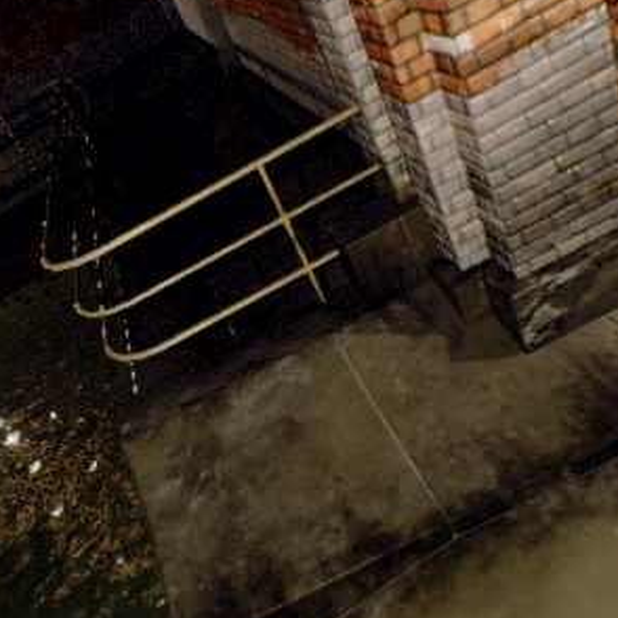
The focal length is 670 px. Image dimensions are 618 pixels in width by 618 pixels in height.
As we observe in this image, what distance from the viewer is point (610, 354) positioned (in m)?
3.63

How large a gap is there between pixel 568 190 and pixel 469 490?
1.53 meters

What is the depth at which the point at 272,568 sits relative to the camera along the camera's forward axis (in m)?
3.32

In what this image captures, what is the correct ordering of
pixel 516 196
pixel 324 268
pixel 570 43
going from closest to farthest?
1. pixel 570 43
2. pixel 516 196
3. pixel 324 268

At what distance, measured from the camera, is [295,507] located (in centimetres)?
354

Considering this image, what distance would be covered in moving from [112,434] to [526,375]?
10389 millimetres

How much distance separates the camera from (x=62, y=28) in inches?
459

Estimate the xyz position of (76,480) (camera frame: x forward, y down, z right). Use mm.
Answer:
(12169, 3288, -4459)

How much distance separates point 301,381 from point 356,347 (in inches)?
14.8

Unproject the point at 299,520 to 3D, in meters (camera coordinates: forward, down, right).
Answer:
(3.49, 1.11, -0.07)

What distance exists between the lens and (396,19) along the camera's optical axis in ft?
10.3

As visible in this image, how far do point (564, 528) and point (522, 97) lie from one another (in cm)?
192

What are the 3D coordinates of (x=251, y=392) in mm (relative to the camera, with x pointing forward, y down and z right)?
(4001, 508, -369)

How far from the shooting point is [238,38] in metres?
7.54

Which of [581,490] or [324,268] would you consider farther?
[324,268]

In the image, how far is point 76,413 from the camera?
499 inches

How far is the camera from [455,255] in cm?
388

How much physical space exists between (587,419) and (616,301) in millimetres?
743

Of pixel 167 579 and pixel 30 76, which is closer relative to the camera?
pixel 167 579

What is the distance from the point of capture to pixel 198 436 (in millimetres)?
3935

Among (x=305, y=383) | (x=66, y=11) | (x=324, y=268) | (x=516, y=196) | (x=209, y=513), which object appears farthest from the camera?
(x=66, y=11)

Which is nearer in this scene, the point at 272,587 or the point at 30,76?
the point at 272,587

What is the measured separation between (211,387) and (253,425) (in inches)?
15.4
